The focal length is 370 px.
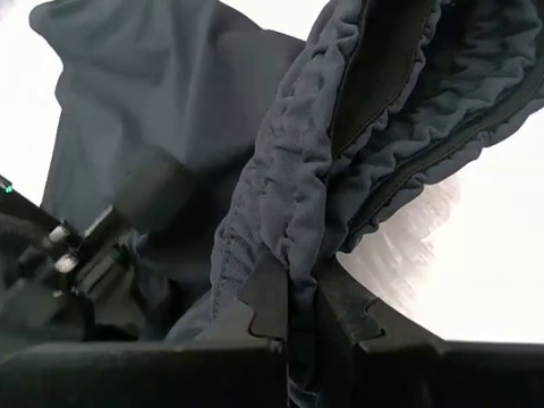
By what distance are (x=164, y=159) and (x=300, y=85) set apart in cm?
9.0

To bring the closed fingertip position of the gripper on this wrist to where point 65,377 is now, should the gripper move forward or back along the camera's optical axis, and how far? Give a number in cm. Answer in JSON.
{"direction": "back", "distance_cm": 7.5}

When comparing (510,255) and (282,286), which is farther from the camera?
(510,255)

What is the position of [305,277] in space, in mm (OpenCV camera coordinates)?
(8, 17, 88)

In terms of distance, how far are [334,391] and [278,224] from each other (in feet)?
0.139

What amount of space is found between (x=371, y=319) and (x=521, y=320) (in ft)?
0.599

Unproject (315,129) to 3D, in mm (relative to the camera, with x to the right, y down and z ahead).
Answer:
(11, -20, 98)

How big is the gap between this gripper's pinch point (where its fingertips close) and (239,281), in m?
0.017

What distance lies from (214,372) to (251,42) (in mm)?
259

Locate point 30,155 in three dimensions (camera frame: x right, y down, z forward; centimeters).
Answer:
(-25.4, -5.1, 37.5)

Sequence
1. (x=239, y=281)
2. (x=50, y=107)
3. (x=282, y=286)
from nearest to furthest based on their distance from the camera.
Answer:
(x=282, y=286) → (x=239, y=281) → (x=50, y=107)

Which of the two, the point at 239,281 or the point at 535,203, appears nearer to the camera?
the point at 239,281

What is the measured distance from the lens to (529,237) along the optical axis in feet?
0.673

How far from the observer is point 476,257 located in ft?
0.701

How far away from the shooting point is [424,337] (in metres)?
0.061

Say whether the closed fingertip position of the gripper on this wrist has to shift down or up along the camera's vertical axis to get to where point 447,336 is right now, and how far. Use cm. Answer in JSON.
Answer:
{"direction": "down", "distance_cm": 5.7}

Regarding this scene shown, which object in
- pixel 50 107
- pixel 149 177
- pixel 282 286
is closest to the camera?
pixel 282 286

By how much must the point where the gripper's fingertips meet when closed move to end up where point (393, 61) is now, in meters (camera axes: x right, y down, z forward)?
(0.032, -0.065, 0.009)

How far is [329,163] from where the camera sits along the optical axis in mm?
97

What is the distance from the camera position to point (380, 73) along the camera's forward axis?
0.118 meters

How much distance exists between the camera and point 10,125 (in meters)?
0.394

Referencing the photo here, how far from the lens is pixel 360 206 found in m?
0.113

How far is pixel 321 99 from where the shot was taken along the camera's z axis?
9.9 centimetres

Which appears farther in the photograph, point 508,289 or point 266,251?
point 508,289

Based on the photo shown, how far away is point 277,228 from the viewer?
0.324 feet

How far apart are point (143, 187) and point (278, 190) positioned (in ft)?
0.303
